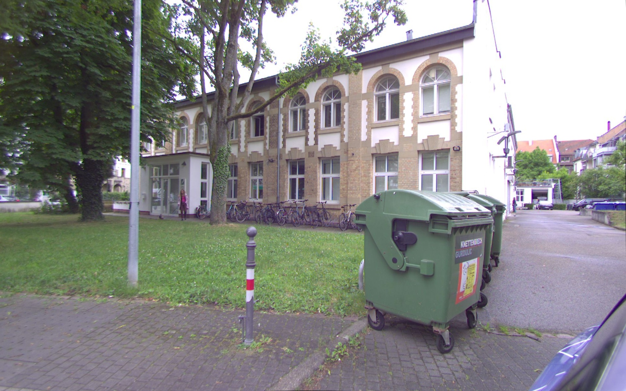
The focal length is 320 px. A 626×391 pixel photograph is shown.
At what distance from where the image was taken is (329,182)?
16326 mm

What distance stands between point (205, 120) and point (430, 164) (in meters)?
9.62

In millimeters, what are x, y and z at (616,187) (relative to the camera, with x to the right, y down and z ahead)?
(51428, -720, 54119)

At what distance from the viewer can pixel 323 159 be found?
16.9 m

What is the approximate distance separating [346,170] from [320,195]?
78.1 inches

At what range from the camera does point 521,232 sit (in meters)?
12.9

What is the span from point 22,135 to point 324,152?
1187 centimetres

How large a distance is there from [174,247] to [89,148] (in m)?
10.4

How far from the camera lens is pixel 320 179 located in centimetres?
1658

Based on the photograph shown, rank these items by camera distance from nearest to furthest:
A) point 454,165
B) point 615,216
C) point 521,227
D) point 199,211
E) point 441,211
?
point 441,211 < point 454,165 < point 521,227 < point 199,211 < point 615,216

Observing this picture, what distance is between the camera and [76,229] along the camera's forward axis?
34.9 feet

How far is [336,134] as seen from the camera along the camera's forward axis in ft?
52.0

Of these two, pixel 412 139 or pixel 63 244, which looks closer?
pixel 63 244

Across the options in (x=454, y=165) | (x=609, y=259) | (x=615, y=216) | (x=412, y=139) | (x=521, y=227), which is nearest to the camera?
(x=609, y=259)

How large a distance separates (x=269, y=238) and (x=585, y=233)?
1339 centimetres

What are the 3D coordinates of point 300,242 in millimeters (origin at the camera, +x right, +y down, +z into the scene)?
(-203, 1247, 8237)

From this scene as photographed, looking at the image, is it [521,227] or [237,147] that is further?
[237,147]

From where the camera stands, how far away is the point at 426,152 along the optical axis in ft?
46.1

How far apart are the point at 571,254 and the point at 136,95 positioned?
964 cm

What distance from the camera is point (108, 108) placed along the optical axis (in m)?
12.6

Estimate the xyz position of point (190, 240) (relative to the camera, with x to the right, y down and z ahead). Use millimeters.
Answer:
(-3079, 1216, 8411)

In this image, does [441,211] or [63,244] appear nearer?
[441,211]

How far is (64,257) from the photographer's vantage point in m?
5.90
